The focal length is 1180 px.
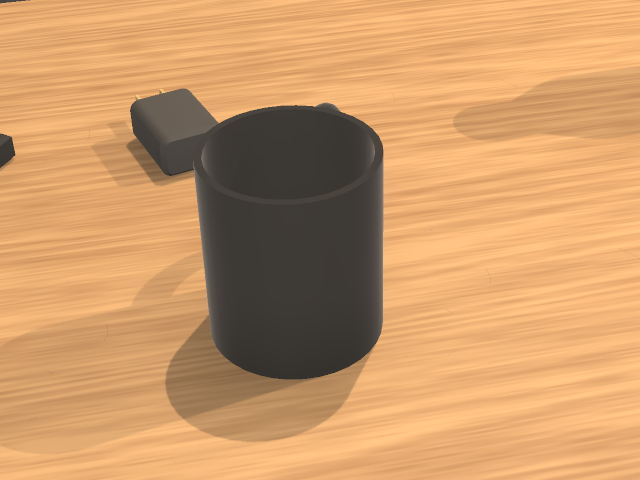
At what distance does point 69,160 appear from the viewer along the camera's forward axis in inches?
22.20

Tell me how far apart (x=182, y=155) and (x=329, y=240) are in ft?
0.534

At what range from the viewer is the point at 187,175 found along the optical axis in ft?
1.805

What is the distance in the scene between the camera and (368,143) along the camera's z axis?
0.426 m

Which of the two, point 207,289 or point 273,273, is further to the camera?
point 207,289

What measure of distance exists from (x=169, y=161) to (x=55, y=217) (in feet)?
0.189

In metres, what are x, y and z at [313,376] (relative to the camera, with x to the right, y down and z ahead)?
(-0.002, 0.050, 0.434)

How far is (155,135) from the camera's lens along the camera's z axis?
543 millimetres

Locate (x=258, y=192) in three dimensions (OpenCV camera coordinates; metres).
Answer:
(-0.024, -0.018, 0.459)

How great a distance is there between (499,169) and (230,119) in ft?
0.528

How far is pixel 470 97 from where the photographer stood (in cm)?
60.4

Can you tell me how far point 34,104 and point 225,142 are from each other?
0.210 m

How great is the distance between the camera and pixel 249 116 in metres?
0.438

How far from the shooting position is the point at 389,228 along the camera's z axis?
0.511m

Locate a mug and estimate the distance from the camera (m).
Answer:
[292, 252], 0.400 m

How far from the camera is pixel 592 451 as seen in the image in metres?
0.400

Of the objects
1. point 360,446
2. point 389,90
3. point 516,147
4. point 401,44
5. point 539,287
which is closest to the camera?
point 360,446

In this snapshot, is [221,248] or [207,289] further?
[207,289]
